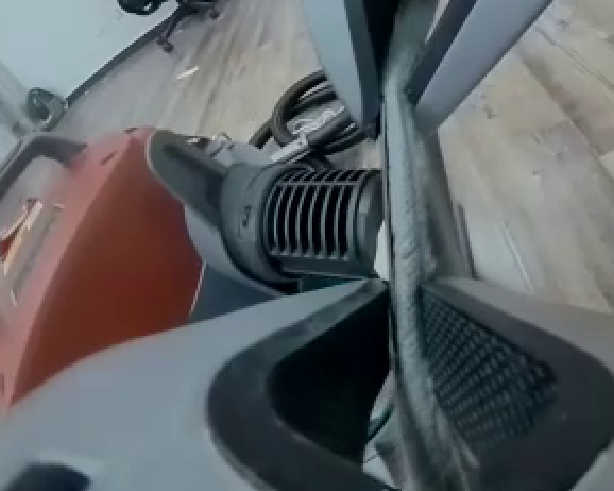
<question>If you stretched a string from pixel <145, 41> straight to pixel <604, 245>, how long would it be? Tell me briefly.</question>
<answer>Pixel <145, 41> and pixel <604, 245> sit about 340.5cm from each other.</answer>
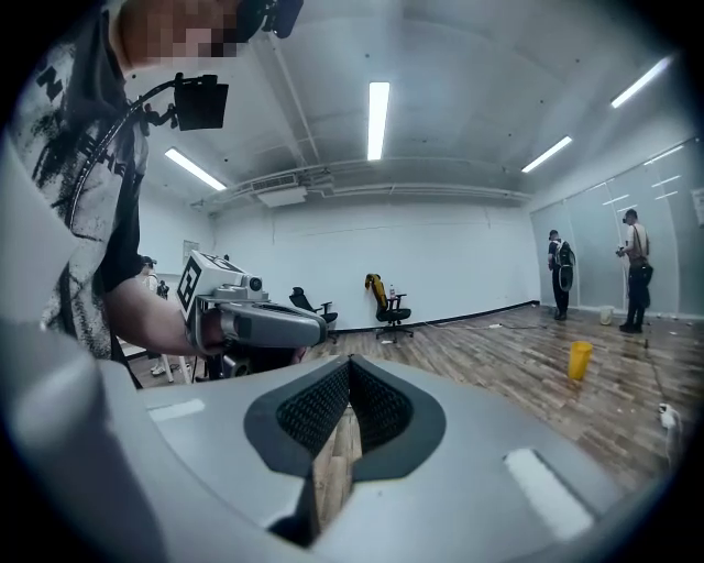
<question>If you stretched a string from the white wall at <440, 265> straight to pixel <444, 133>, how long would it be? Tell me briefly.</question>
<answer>The white wall at <440, 265> and pixel <444, 133> sit about 273.0cm from each other.</answer>
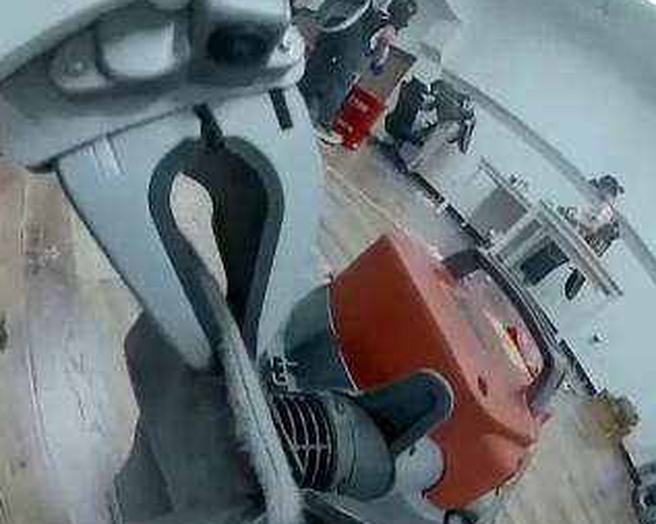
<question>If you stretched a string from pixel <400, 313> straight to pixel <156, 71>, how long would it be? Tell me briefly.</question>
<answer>Pixel <400, 313> and pixel <156, 71> sit about 16.8cm from each other.</answer>
